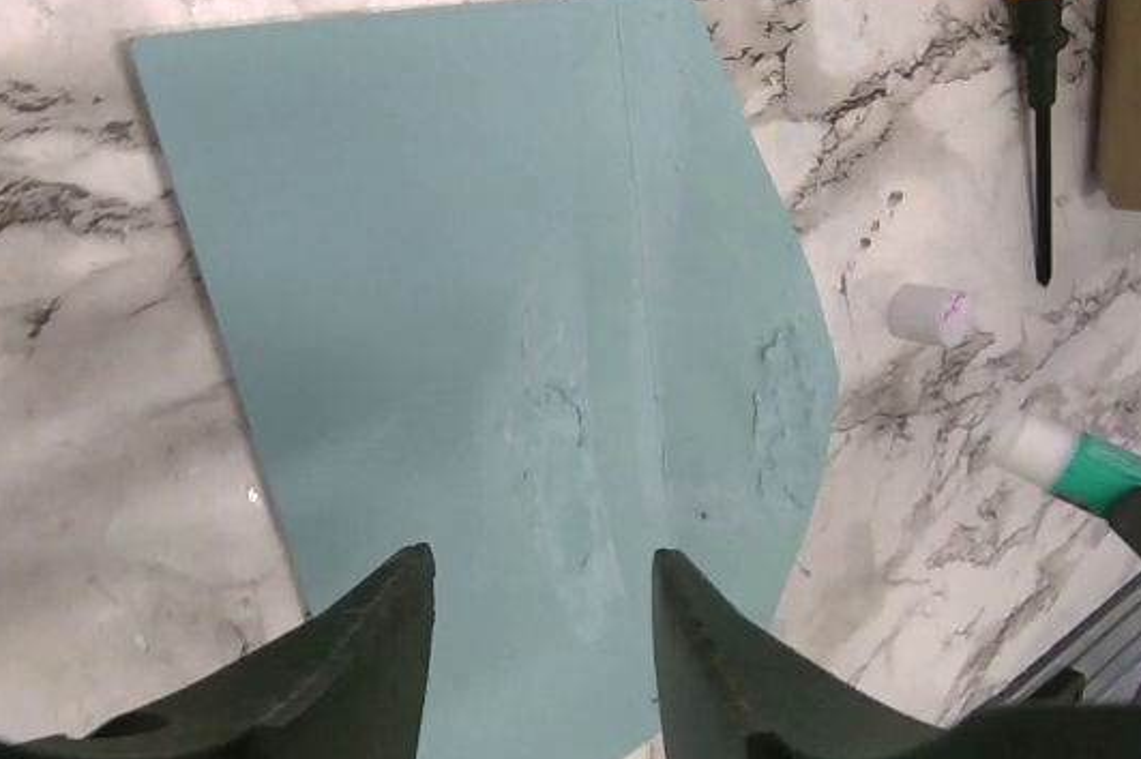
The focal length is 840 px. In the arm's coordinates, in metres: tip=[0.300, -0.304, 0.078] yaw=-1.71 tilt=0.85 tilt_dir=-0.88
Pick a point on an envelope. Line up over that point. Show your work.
Envelope: pixel (423, 322)
Where the gripper would land: (388, 481)
Gap right in the picture ~ 0.010 m
Gap up in the picture ~ 0.037 m
Picture right, in the arm's axes = (cos(yaw), sin(yaw)) = (cos(-1.71), sin(-1.71)) = (-0.139, -0.990)
Picture up, in the arm's axes = (-sin(yaw), cos(yaw)) = (0.990, -0.139)
Move = gap right * picture right + gap up * picture up = 0.010 * (-0.139, -0.990) + 0.037 * (0.990, -0.139) = (0.035, -0.015) m
Target = tip + move = (0.300, -0.304) + (0.035, -0.015) = (0.335, -0.319) m
Length of the move = sqrt(0.035**2 + (-0.015)**2) = 0.038 m
Lined up to begin with (within 0.02 m)? 0.038 >= 0.02, so no
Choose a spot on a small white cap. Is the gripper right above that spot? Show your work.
Small white cap: pixel (931, 314)
Where the gripper would land: (388, 481)
Gap right in the picture ~ 0.196 m
Gap up in the picture ~ 0.027 m
Picture right, in the arm's axes = (cos(yaw), sin(yaw)) = (cos(-1.71), sin(-1.71)) = (-0.139, -0.990)
Picture up, in the arm's axes = (-sin(yaw), cos(yaw)) = (0.990, -0.139)
Move = gap right * picture right + gap up * picture up = 0.196 * (-0.139, -0.990) + 0.027 * (0.990, -0.139) = (-0.001, -0.198) m
Target = tip + move = (0.300, -0.304) + (-0.001, -0.198) = (0.299, -0.502) m
Length of the move = sqrt((-0.001)**2 + (-0.198)**2) = 0.198 m
Lined up (within 0.02 m)? 0.198 >= 0.02, so no
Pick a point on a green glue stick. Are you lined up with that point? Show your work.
Green glue stick: pixel (1077, 457)
Where the gripper would land: (388, 481)
Gap right in the picture ~ 0.156 m
Gap up in the picture ~ -0.001 m
Picture right, in the arm's axes = (cos(yaw), sin(yaw)) = (cos(-1.71), sin(-1.71)) = (-0.139, -0.990)
Picture up, in the arm's axes = (-sin(yaw), cos(yaw)) = (0.990, -0.139)
Move = gap right * picture right + gap up * picture up = 0.156 * (-0.139, -0.990) + (-0.001) * (0.990, -0.139) = (-0.023, -0.154) m
Target = tip + move = (0.300, -0.304) + (-0.023, -0.154) = (0.277, -0.458) m
Length of the move = sqrt((-0.023)**2 + (-0.154)**2) = 0.156 m
Lined up (within 0.02 m)? 0.156 >= 0.02, so no
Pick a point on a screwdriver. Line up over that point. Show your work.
Screwdriver: pixel (1039, 86)
Where the gripper would land: (388, 481)
Gap right in the picture ~ 0.259 m
Gap up in the picture ~ 0.106 m
Picture right, in the arm's axes = (cos(yaw), sin(yaw)) = (cos(-1.71), sin(-1.71)) = (-0.139, -0.990)
Picture up, in the arm's axes = (-sin(yaw), cos(yaw)) = (0.990, -0.139)
Move = gap right * picture right + gap up * picture up = 0.259 * (-0.139, -0.990) + 0.106 * (0.990, -0.139) = (0.069, -0.271) m
Target = tip + move = (0.300, -0.304) + (0.069, -0.271) = (0.369, -0.575) m
Length of the move = sqrt(0.069**2 + (-0.271)**2) = 0.280 m
Lined up to begin with (within 0.02 m)? 0.280 >= 0.02, so no
